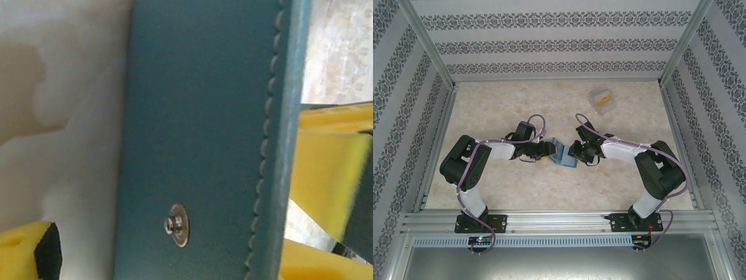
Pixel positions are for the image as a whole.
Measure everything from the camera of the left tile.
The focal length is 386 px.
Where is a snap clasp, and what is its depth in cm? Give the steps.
Pixel: (175, 224)
Opposite edges: (177, 204), (177, 245)
Span in pixels = 245 - 204 = 41 px
Physical span ~ 1.0 cm
Distance = focal length * physical span / span in pixels = 386 * 1.0 / 41 = 9.4 cm
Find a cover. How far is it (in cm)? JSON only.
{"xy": [210, 110], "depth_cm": 8.0}
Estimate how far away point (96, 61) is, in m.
0.11
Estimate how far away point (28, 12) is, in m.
0.09
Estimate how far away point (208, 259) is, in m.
0.08
